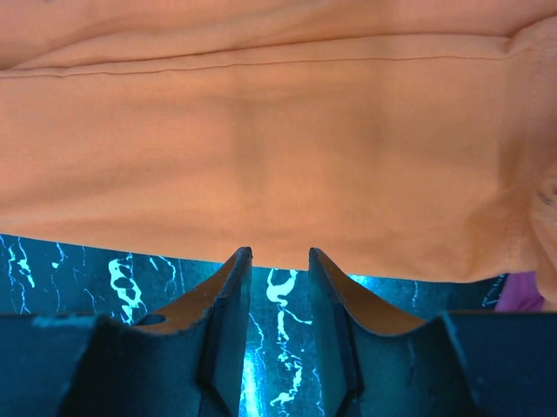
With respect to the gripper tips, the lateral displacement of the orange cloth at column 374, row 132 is 6 centimeters right.
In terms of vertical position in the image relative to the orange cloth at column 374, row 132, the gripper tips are further down.
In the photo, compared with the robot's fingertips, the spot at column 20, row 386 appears lower.
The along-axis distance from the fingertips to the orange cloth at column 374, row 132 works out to 9 centimeters.
